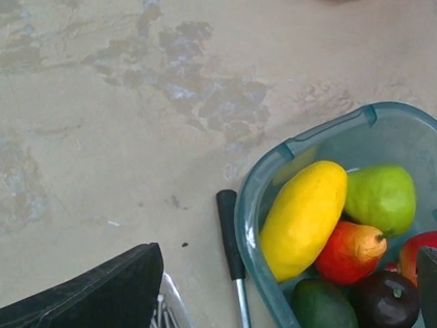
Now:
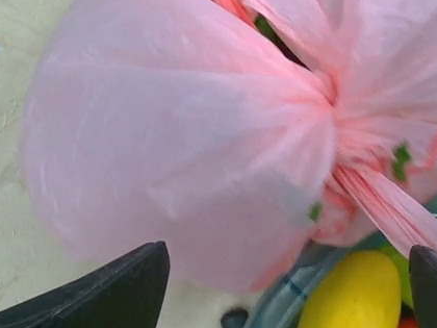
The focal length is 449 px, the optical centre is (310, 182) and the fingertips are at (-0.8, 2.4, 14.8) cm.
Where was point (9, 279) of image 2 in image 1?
[74, 125]
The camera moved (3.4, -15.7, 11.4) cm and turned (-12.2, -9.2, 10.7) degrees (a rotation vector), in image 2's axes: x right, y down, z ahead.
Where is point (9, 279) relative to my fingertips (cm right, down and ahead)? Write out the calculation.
Match in image 1: (74, 125)
Lens distortion: small
Corrected for the turn = (74, 125) rotated by (12.2, 9.2, -10.7) degrees = (137, 70)
Parallax in y = 70 - 279 = -209 px
Pixels from centre = 70 - 182 = -112 px
Depth = (focal length * move down - pixels from centre * move ahead) / parallax = (449 * (-15.7) - (-112) * 11.4) / (-209) = (-7049.3 - (-1276.8)) / (-209) = -5772.5 / (-209) = 27.6 cm
Right of the camera: about -18.8 cm
Down from the camera: about 6.0 cm
Offset = (right, down, depth) - fingertips = (-18.8, 6.0, 27.6) - (-0.8, 2.4, 14.8) = (-18.0, 3.6, 12.8) cm
If I closed now, would that point be between the fingertips? no
